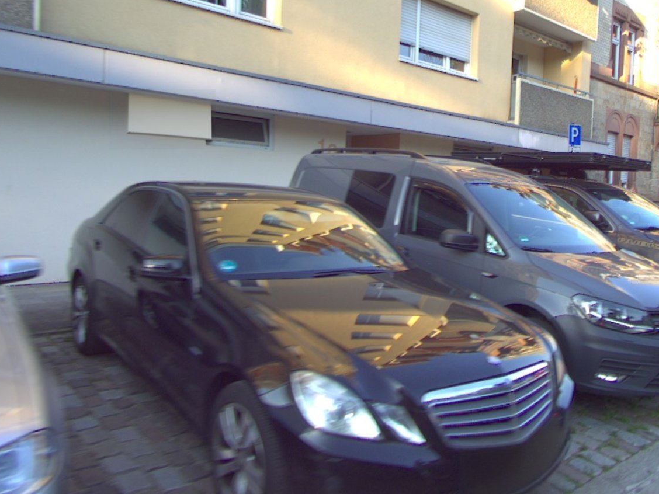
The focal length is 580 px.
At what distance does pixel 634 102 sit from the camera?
57.2ft

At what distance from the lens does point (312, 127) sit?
1006 centimetres

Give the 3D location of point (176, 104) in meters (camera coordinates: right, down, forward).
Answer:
(-2.25, -2.02, 8.57)

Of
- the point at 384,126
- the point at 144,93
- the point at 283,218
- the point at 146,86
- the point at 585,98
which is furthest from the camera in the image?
the point at 585,98

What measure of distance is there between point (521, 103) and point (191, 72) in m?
8.21

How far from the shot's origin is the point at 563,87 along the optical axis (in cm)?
1405

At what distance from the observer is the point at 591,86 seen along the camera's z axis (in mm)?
15527

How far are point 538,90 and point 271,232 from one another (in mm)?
10703

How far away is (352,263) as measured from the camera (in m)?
3.76

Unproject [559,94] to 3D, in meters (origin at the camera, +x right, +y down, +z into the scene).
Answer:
(5.73, -3.64, 13.99)

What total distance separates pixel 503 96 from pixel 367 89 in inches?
166

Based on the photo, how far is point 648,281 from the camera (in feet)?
13.4

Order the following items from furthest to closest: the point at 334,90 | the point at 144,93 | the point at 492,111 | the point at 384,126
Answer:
the point at 492,111 → the point at 384,126 → the point at 334,90 → the point at 144,93

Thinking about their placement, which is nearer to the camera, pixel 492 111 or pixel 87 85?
pixel 87 85

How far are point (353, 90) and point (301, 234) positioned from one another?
17.6 ft

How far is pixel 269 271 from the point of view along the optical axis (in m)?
3.34

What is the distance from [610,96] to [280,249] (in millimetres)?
15172

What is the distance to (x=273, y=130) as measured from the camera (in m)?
9.61

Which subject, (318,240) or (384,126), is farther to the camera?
(384,126)

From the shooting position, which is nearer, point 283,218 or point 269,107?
point 283,218

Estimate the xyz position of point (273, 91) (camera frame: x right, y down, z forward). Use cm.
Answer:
(-84, -224, 860)

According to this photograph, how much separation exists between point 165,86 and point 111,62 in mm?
703

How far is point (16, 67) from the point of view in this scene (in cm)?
658
